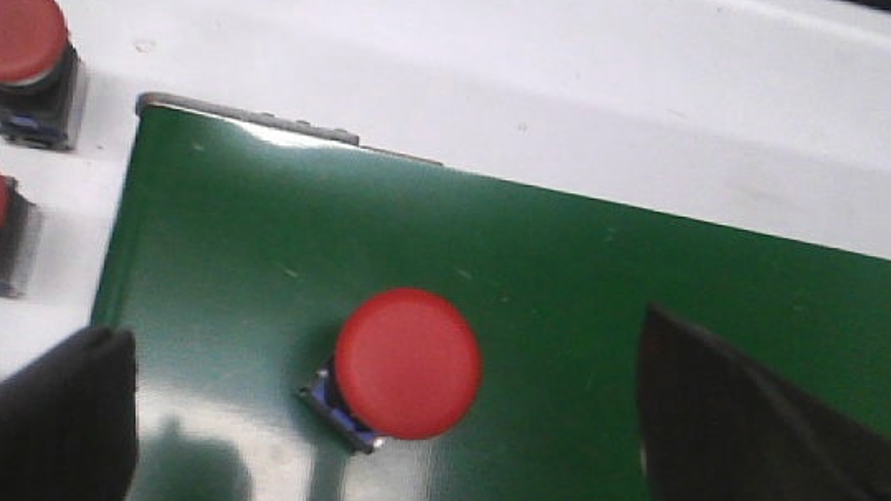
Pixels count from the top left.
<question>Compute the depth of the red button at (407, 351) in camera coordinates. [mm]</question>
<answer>210 millimetres</answer>
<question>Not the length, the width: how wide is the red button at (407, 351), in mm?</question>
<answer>38 millimetres</answer>
